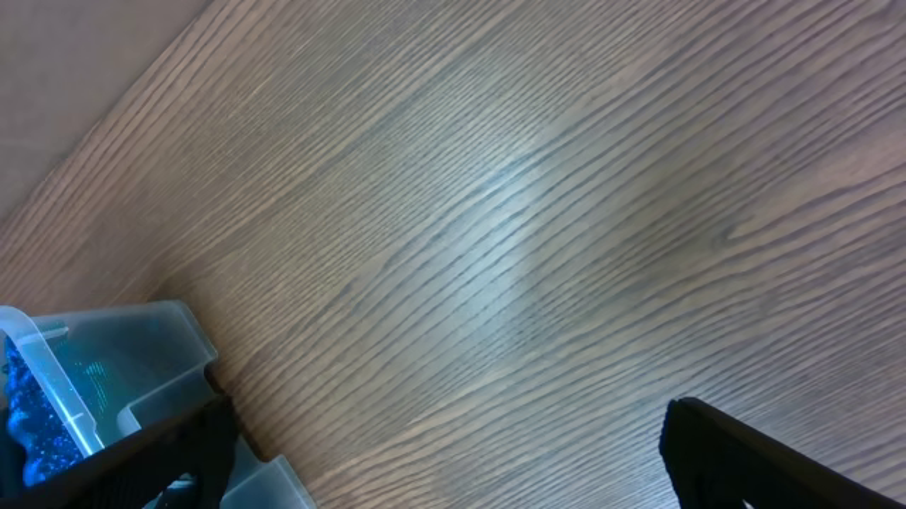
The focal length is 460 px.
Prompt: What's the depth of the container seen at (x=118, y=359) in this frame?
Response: 331 mm

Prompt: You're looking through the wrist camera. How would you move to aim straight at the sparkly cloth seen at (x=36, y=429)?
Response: 276 mm left and 162 mm down

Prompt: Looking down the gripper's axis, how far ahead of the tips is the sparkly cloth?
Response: 153 mm

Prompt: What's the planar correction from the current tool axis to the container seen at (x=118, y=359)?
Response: 242 mm left and 137 mm down

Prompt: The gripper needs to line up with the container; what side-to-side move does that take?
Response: 242 mm left

